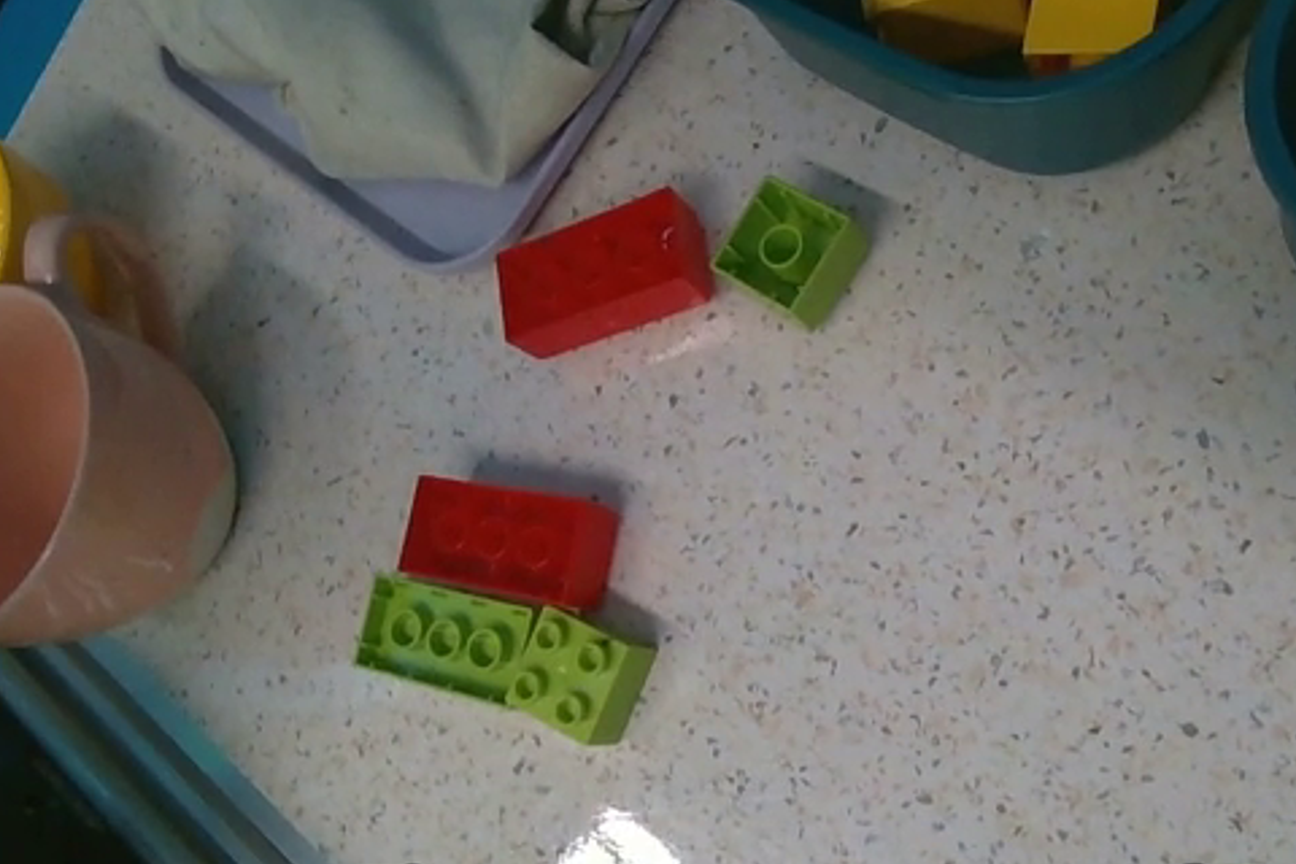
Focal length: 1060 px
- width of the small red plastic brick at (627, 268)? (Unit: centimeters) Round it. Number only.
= 4
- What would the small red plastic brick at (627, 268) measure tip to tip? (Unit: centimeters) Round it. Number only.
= 7
